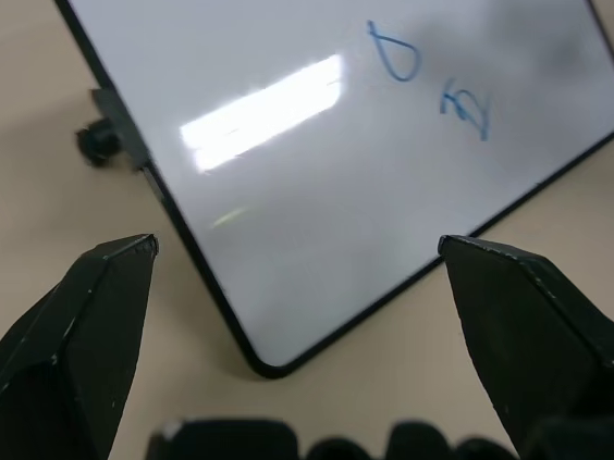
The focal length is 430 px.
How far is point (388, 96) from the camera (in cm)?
20.1
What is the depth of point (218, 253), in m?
0.166
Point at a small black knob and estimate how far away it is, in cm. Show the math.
Pixel: (97, 143)
Opposite edges: (80, 153), (115, 135)
Apparent size = sqrt((115 - 80)**2 + (153 - 135)**2) = 39 px
Physical size ~ 1.4 cm
Depth = focal length * physical size / apparent size = 430 * 1.4 / 39 = 15.4 cm
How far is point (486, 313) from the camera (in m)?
0.084
